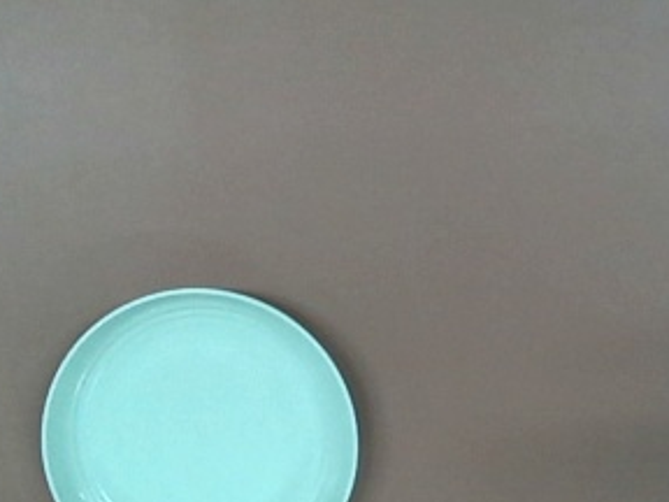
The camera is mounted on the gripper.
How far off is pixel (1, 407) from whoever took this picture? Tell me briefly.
From where the picture was taken, pixel (1, 407) is about 23 in away.
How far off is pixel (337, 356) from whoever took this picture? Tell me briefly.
From where the picture was taken, pixel (337, 356) is about 23 in away.
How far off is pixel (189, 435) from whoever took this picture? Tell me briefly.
From where the picture was taken, pixel (189, 435) is about 23 in away.
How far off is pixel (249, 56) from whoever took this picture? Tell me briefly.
From where the picture was taken, pixel (249, 56) is about 22 in away.
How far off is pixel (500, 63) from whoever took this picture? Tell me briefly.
From where the picture was taken, pixel (500, 63) is about 22 in away.
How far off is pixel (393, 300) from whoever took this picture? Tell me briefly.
From where the picture was taken, pixel (393, 300) is about 23 in away.
